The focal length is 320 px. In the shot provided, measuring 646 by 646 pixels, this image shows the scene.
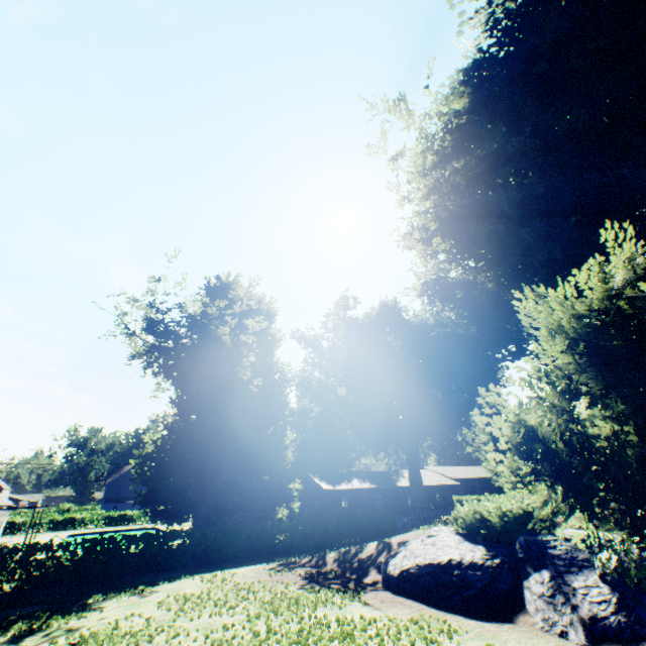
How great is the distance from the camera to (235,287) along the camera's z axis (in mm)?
35219

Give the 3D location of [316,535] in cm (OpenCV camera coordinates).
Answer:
(-44, 1430, 2173)

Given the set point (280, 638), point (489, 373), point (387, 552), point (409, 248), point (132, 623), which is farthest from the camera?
point (409, 248)

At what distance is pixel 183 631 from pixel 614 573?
26.4ft

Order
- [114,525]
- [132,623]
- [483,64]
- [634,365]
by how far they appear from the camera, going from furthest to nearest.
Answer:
[114,525], [483,64], [132,623], [634,365]

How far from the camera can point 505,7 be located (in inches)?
602

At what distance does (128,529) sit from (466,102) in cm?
5746

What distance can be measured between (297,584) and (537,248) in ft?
69.7

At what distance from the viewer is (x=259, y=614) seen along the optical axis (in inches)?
298

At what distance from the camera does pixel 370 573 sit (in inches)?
409

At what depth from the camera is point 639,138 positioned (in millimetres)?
16281

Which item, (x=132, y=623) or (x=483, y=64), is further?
(x=483, y=64)

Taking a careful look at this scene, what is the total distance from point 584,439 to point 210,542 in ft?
68.3

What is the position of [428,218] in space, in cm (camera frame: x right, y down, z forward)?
(794, -787, 2433)

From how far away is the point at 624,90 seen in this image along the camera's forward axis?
16.1 meters

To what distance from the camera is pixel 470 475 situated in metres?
59.5

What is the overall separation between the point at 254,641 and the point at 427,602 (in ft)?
14.3

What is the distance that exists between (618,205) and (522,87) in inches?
326

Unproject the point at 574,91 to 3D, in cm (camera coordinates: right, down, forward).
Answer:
(1188, -1093, 1524)

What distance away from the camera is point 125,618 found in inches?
307

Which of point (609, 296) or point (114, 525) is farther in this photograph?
point (114, 525)

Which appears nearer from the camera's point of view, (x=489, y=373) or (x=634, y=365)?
(x=634, y=365)

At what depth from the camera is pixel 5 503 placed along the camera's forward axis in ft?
110
